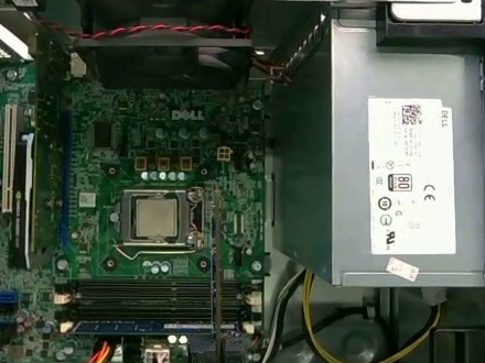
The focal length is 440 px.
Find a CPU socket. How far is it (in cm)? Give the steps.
Position in the image: (154, 220)
Edge pixels: (121, 218), (190, 218)
Span in pixels = 190 - 121 = 69 px
True span ≈ 5.5 cm
Distance = focal length * true span / span in pixels = 440 * 5.5 / 69 = 35.1 cm
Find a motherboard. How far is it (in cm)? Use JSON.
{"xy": [116, 201], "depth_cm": 35.5}
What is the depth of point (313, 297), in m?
0.362
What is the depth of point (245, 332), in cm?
34.2
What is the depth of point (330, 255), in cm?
21.8
